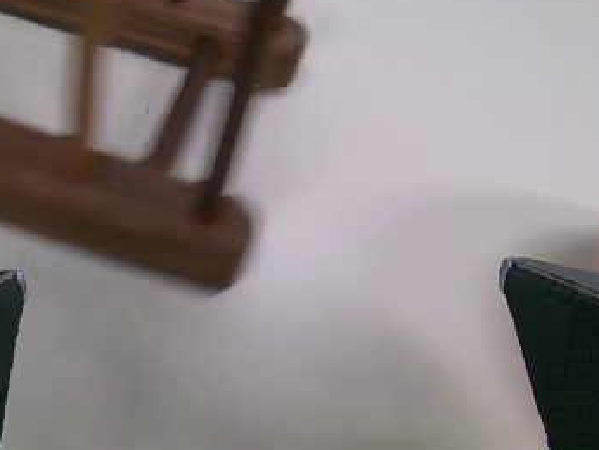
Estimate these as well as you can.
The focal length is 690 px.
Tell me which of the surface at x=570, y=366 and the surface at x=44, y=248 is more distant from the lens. The surface at x=44, y=248
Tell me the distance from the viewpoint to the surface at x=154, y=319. ~18.1 cm
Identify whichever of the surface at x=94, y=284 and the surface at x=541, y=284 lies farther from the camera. The surface at x=94, y=284
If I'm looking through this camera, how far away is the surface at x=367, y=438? ~17.3 cm
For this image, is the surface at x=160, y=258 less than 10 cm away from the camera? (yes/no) No
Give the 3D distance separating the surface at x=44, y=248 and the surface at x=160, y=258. ~3.3 cm
